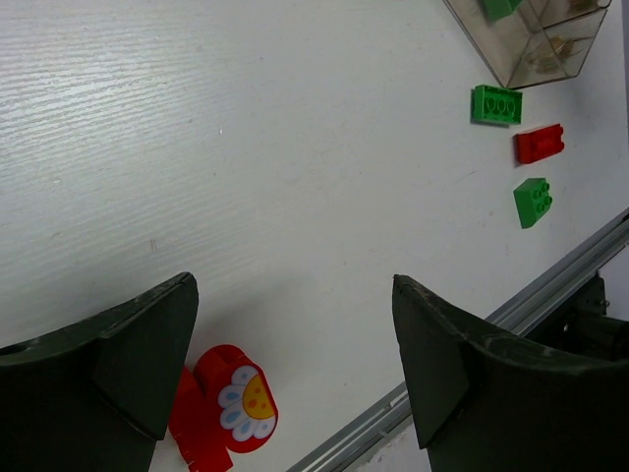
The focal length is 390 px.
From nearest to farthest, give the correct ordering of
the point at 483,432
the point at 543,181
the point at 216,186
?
the point at 483,432 < the point at 216,186 < the point at 543,181

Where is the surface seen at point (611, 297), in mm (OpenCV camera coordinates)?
(449, 85, 562)

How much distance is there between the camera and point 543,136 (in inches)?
15.81

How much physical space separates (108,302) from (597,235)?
0.60 meters

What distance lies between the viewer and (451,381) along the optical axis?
8.7 cm

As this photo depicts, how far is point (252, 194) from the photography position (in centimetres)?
26.0

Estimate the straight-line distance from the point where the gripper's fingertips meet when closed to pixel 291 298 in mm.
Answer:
138

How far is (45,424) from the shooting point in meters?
0.07

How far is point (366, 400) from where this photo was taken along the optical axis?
0.34 metres

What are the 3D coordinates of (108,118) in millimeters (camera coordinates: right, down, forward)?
(-110, -67, 212)

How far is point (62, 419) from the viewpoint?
69mm

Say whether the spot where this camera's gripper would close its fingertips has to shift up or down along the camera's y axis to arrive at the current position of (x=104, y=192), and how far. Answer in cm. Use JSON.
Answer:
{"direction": "up", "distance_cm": 4.3}

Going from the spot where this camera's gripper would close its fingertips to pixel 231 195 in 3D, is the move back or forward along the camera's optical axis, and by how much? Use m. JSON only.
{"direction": "forward", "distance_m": 0.103}

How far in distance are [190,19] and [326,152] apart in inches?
4.84

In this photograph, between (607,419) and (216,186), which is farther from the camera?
(216,186)

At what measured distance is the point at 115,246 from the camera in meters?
0.22

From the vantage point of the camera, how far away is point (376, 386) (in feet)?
1.12

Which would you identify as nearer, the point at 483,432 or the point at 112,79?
the point at 483,432

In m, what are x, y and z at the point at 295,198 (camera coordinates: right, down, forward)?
(-0.008, -0.030, 0.278)

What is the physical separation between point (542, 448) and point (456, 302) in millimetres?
346

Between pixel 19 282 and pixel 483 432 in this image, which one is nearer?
pixel 483 432

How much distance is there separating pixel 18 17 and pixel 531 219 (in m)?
0.46

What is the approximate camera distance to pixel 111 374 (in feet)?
0.28

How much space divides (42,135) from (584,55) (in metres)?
0.42

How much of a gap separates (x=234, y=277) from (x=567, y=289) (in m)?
0.46

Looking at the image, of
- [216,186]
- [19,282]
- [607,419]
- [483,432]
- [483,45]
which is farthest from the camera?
[483,45]

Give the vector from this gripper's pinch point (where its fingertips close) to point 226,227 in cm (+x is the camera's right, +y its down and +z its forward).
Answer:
(-4.7, -2.5, 10.4)
